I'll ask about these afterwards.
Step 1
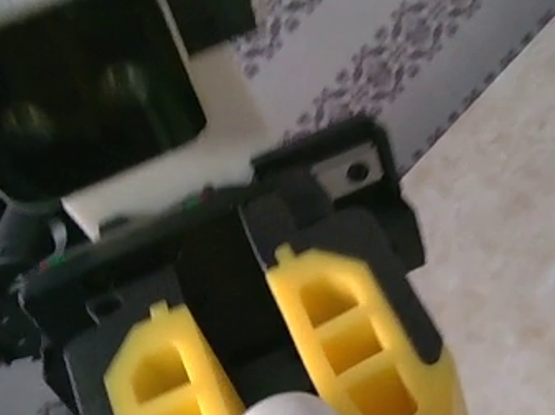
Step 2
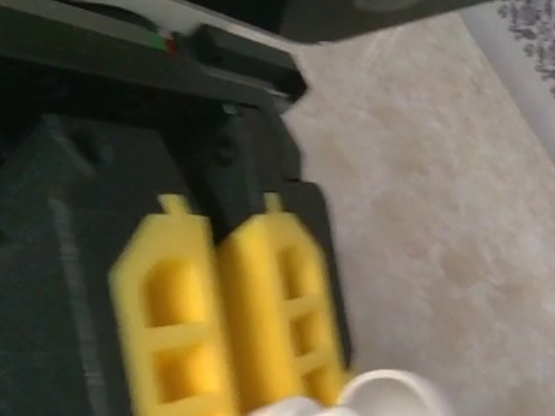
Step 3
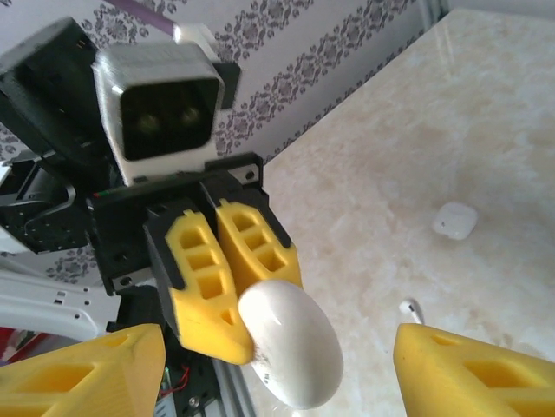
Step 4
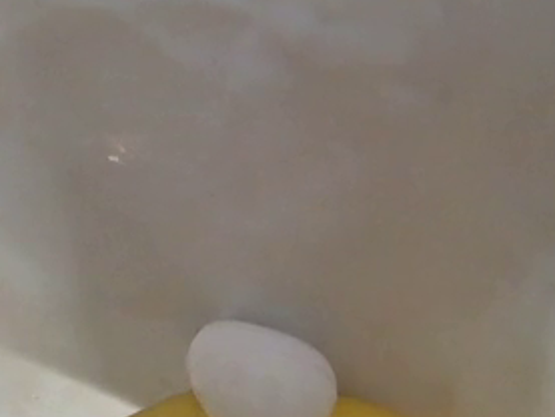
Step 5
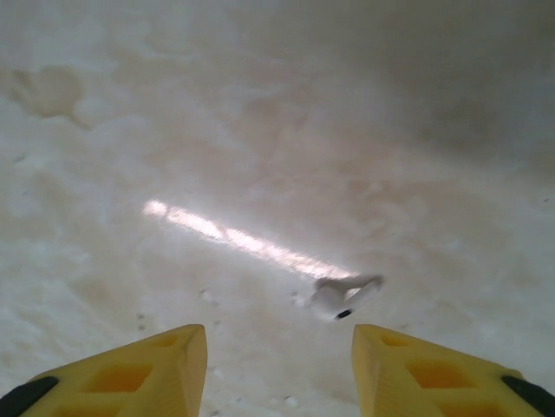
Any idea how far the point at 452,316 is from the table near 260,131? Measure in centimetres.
around 12.3 cm
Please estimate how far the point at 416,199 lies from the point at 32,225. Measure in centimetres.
around 21.2 cm
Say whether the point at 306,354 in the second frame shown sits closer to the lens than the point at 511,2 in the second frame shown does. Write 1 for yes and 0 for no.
1
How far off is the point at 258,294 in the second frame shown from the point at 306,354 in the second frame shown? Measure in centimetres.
around 1.4 cm
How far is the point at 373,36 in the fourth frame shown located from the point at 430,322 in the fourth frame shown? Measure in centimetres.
around 3.2 cm
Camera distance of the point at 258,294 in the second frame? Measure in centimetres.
around 11.4 cm
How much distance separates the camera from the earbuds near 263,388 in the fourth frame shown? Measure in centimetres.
around 8.8 cm
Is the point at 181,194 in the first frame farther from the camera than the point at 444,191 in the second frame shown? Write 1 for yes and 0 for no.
0
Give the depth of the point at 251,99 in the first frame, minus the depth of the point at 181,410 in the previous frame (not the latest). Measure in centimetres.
7.5 cm
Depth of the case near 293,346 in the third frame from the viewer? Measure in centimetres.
around 11.6 cm
